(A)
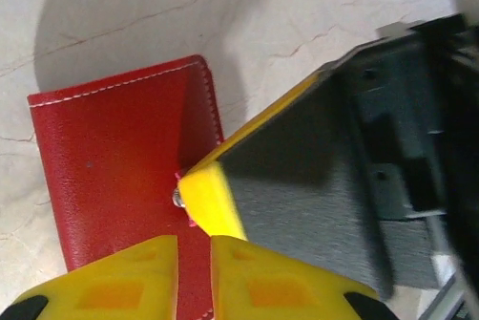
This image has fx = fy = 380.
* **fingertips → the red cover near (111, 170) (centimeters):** 5
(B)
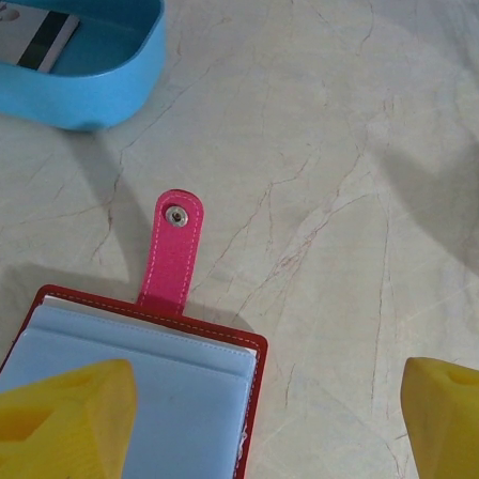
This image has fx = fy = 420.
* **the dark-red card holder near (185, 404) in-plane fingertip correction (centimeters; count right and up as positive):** (-3, -6)
